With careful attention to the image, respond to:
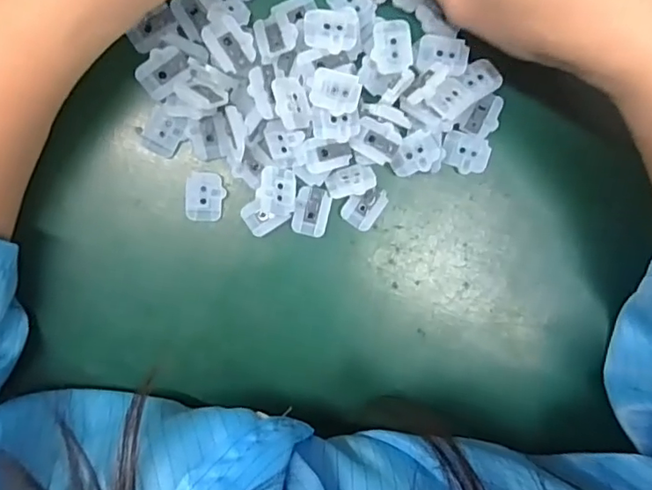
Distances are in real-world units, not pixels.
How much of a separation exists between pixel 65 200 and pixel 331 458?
0.156 m

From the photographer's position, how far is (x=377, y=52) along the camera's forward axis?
23.3 cm

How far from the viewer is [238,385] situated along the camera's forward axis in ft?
0.835

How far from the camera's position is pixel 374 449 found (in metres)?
0.223

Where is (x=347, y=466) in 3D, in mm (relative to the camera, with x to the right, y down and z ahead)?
(8, 85, 210)

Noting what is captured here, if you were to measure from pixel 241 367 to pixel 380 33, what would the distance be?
161 millimetres

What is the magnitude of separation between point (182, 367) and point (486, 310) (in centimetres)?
14.5

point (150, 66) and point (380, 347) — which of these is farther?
point (380, 347)

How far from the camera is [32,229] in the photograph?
23.6 cm

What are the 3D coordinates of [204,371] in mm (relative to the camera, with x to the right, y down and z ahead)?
(-56, 59, 255)

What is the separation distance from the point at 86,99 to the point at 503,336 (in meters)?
0.216

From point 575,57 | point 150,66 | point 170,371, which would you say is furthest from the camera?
point 170,371

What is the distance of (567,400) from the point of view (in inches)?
10.78

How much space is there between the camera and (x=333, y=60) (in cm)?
22.7

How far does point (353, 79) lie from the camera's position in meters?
0.226

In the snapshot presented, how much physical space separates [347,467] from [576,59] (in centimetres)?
16.5

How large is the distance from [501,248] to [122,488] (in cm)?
18.7

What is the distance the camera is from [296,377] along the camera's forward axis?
25.6 centimetres

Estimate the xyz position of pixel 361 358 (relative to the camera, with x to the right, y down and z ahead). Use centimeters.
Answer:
(1.6, 5.3, 25.6)

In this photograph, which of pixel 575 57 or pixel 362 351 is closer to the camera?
pixel 575 57

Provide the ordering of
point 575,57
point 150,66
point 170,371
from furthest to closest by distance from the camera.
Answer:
point 170,371, point 150,66, point 575,57

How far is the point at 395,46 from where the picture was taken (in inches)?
9.11

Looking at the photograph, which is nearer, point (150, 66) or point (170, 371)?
point (150, 66)
